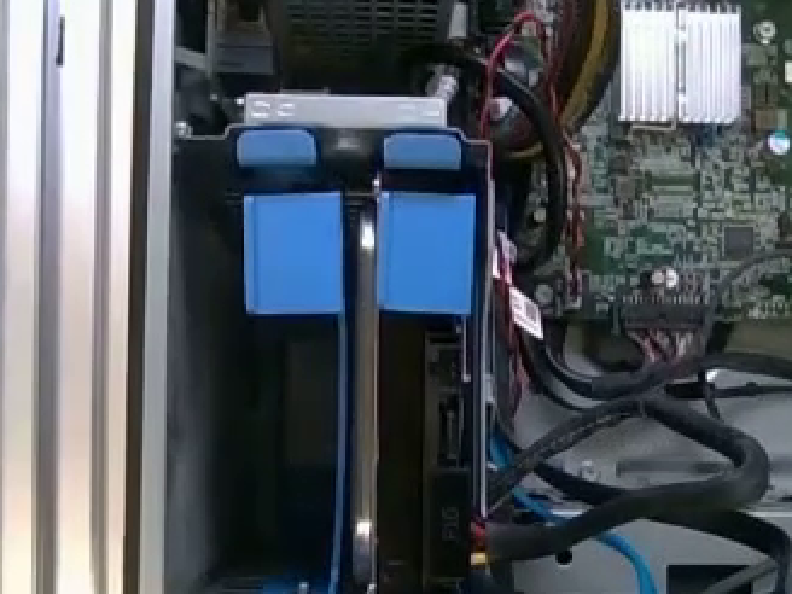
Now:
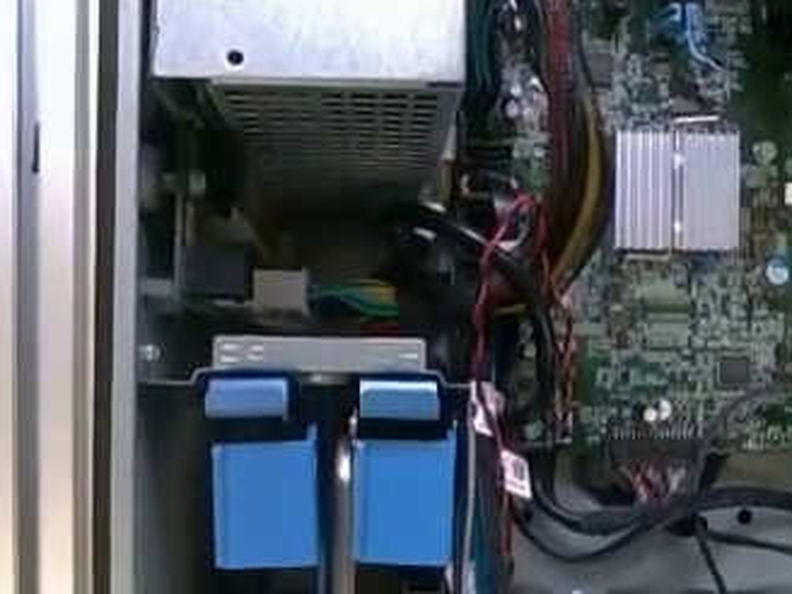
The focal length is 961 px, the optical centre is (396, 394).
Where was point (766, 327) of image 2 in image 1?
[769, 199]
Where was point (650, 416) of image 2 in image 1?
[658, 282]
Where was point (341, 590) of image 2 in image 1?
[364, 353]
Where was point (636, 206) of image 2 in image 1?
[640, 80]
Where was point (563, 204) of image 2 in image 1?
[571, 47]
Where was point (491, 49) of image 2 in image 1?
out of view
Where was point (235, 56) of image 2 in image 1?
out of view
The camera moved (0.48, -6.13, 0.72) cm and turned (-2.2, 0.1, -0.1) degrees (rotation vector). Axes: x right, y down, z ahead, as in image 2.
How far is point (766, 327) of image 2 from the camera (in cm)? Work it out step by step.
Match in image 1: (769, 199)
Lens distortion: small
Without the rotation = (769, 199) rotated by (2.2, -0.1, 0.1) degrees = (771, 161)
Parallax in y = 161 - 327 = -166 px
Pixels from centre = 161 - 394 = -233 px
Depth = (focal length * move down - pixels from centre * move ahead) / parallax = (961 * (-6.13) - (-233) * 0.72) / (-166) = (-5890.93 - (-167.76)) / (-166) = -5723.17 / (-166) = 34.5 cm
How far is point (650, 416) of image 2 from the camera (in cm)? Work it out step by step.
Match in image 1: (658, 282)
Lens distortion: small
Without the rotation = (658, 282) rotated by (2.2, -0.1, 0.1) degrees = (658, 245)
Parallax in y = 245 - 416 = -171 px
Pixels from centre = 245 - 394 = -149 px
Depth = (focal length * move down - pixels from centre * move ahead) / parallax = (961 * (-6.13) - (-149) * 0.72) / (-171) = (-5890.93 - (-107.28)) / (-171) = -5783.65 / (-171) = 33.8 cm
